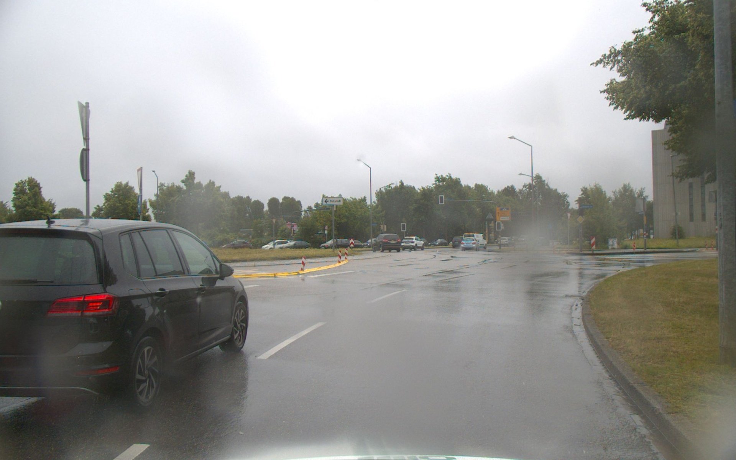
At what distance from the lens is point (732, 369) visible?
6292mm

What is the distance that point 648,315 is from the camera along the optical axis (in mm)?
10376

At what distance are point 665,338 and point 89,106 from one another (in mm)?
10563

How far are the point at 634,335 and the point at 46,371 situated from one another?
7.11 meters

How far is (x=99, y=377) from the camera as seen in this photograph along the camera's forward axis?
436 cm

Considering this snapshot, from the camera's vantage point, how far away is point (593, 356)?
25.1ft

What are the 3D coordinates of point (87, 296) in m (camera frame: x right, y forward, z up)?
(-2.03, 4.38, -0.47)

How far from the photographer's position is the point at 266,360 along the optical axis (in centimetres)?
727

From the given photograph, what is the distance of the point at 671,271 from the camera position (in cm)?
2049

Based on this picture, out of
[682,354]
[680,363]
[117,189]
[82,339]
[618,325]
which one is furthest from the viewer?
[117,189]

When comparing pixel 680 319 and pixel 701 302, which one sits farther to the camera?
pixel 701 302

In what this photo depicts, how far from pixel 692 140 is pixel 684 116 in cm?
441

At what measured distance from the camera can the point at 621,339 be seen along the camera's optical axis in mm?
8233

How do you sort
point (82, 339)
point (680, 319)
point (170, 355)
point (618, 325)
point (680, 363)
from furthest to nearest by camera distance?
point (680, 319), point (618, 325), point (680, 363), point (170, 355), point (82, 339)

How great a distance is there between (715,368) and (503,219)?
6445 cm

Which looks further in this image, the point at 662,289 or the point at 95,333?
the point at 662,289

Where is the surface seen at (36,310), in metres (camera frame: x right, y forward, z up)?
(-2.35, 4.31, -0.56)

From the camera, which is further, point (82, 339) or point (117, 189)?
point (117, 189)

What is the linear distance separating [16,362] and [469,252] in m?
63.7

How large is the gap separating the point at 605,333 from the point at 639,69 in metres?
5.88

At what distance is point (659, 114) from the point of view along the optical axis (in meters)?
13.1

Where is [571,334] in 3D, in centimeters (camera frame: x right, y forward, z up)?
(295, 927, -155)

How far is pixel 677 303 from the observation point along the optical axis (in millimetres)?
12136
